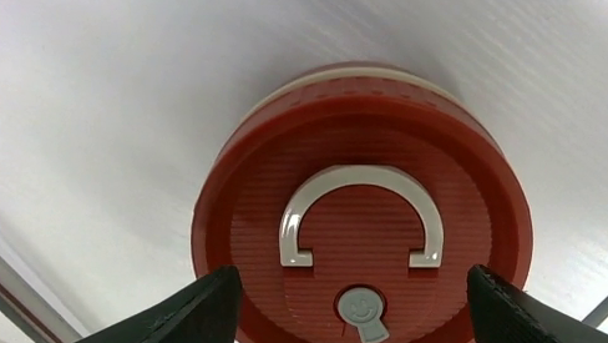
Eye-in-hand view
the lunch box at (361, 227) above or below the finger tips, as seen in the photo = above
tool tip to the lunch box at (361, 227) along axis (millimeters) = 18
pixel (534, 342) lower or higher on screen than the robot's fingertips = lower
